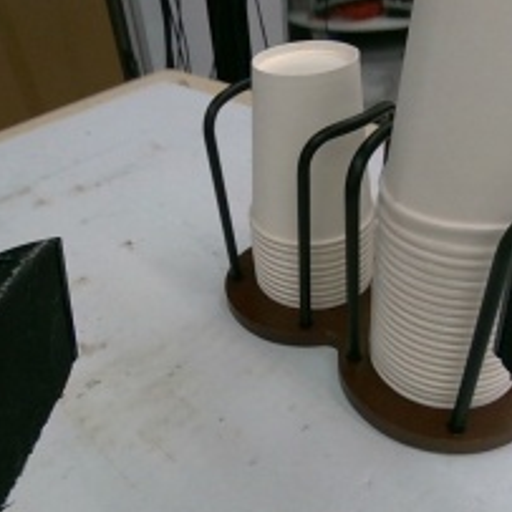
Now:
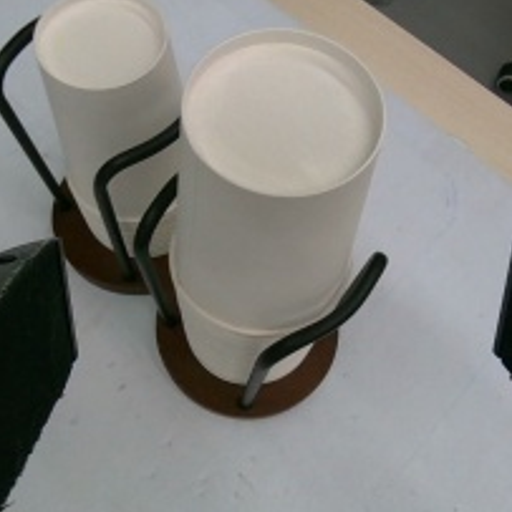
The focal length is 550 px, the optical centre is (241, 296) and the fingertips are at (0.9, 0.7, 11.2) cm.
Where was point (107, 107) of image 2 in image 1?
[313, 91]
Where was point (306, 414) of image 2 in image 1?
out of view
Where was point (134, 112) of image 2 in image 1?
[335, 100]
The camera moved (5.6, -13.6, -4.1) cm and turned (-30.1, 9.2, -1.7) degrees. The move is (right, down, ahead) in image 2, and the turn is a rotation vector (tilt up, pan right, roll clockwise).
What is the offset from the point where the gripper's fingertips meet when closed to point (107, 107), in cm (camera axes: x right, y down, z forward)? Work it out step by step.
Match in image 1: (313, 91)
Lens distortion: small
Corrected for the turn = (313, 91) rotated by (30.1, -9.2, 1.7) degrees = (249, -363)
Shift in y = -363 - 107 = -470 px
Pixels from centre = -363 - 296 = -659 px
Depth = (focal length · move down - pixels from centre · move ahead) / shift = (550 · (-13.6) - (-659) · (-4.1)) / (-470) = (-7480 - 2701.9) / (-470) = -10181.9 / (-470) = 21.7 cm
Right of the camera = (x - centre x) · depth / focal length = (107 - 241) · 21.7 / 550 = -5.3 cm
Down from the camera = (y - centre y) · depth / focal length = (107 - 296) · 21.7 / 550 = -7.5 cm
From the fingertips = (right, down, depth) - fingertips = (-5.3, -7.5, 21.7) - (0.9, 0.7, 11.2) = (-6.2, -8.2, 10.5) cm
Between the fingers? no
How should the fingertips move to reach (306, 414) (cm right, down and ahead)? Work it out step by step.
Match in image 1: out of view, so can't triangulate
Depth by eye ≈ 31.7 cm
Right of the camera = (x - centre x) · depth / focal length = (306 - 241) · 31.7 / 550 = 3.7 cm
Down from the camera = (y - centre y) · depth / focal length = (414 - 296) · 31.7 / 550 = 6.8 cm
From the fingertips = (right, down, depth) - fingertips = (3.7, 6.8, 31.7) - (0.9, 0.7, 11.2) = (2.8, 6.1, 20.5) cm
Between the fingers? no
